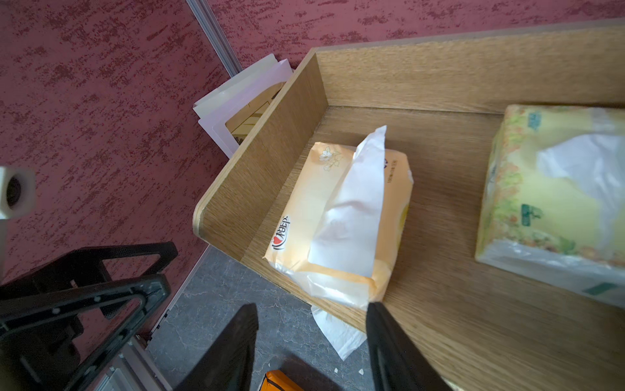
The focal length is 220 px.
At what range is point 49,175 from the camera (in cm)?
41.9

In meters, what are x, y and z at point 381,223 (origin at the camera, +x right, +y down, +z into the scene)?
(0.055, 0.022, 0.165)

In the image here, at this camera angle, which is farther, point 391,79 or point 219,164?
point 219,164

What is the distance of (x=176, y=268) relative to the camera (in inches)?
26.89

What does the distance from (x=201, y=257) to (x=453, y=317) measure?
748 millimetres

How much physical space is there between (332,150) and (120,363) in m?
0.786

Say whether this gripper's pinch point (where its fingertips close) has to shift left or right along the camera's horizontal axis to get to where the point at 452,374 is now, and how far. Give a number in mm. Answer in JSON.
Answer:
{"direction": "right", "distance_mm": 97}

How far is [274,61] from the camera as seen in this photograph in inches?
22.42

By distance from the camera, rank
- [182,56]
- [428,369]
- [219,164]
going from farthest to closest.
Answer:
1. [219,164]
2. [182,56]
3. [428,369]

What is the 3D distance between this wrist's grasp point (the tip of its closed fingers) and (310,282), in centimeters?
7.2

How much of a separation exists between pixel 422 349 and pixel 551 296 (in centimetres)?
9.6

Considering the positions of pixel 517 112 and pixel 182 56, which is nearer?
pixel 517 112

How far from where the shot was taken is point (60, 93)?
41.0cm

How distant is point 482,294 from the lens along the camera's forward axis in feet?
0.543

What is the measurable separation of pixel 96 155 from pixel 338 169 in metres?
0.556

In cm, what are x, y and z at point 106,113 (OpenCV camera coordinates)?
(-43.5, -15.7, 47.1)

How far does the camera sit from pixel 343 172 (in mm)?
192

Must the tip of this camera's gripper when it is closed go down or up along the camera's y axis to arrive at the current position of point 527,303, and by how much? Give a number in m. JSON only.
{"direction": "down", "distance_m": 0.024}

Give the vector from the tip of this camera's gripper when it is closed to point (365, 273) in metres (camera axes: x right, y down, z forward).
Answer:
(0.035, -0.003, 0.042)

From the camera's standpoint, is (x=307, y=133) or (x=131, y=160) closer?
(x=307, y=133)

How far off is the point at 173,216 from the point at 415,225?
0.658 m

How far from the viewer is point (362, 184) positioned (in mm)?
168

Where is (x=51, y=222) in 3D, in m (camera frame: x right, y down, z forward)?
(-0.511, 0.058, 0.434)

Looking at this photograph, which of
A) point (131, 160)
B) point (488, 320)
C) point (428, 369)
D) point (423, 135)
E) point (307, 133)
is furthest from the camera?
point (131, 160)

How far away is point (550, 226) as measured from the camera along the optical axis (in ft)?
0.441

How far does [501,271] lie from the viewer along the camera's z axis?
0.169 meters

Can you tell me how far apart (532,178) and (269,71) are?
1.662ft
